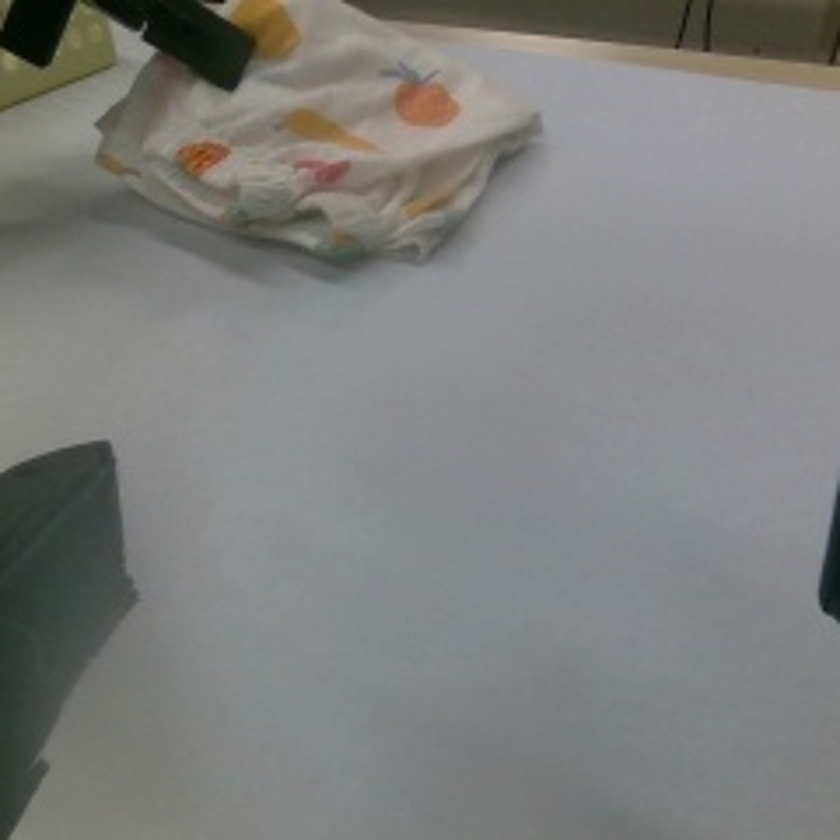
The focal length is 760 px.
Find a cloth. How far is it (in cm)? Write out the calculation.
Pixel: (337, 131)
Opposite edges: (154, 55), (470, 213)
Span in the image = √((470 - 154)² + (213 - 55)²) = 353 px
Physical span ≈ 14.1 cm
Distance from the camera = focal length × physical span / span in the image = 760 × 14.1 / 353 = 30.4 cm
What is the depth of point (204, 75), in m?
0.29
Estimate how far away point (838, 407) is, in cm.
20.1
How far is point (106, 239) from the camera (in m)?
0.30
